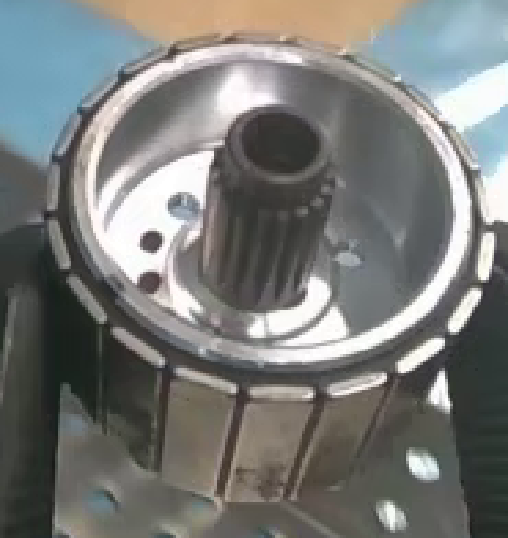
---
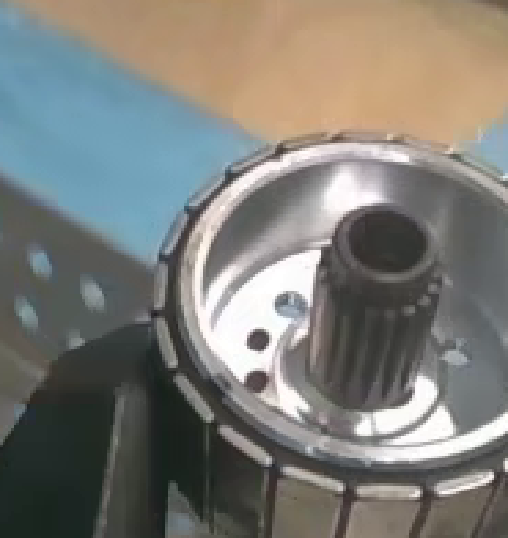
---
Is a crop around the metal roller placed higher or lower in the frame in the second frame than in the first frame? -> lower
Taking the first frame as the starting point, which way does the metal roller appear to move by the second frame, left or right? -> right
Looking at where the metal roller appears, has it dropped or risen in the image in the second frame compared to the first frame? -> dropped
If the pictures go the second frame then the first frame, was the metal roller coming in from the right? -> yes
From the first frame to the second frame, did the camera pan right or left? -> left
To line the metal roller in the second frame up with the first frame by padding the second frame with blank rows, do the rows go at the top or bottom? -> bottom
